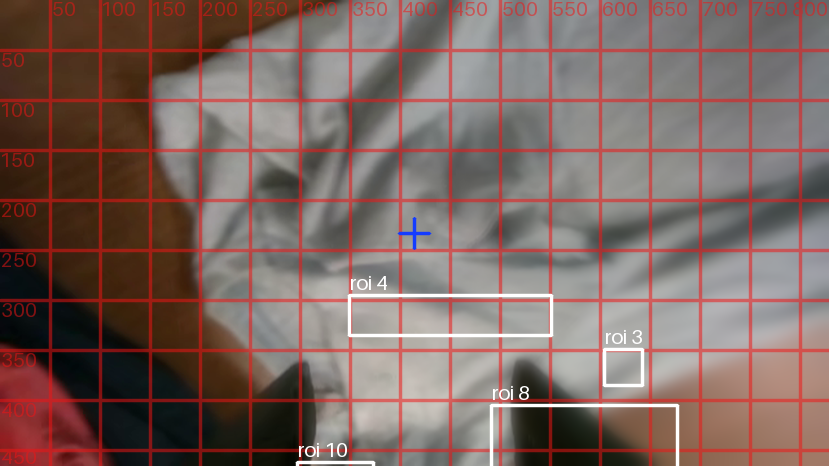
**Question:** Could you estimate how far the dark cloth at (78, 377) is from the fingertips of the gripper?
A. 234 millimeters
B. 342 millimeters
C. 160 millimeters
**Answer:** A

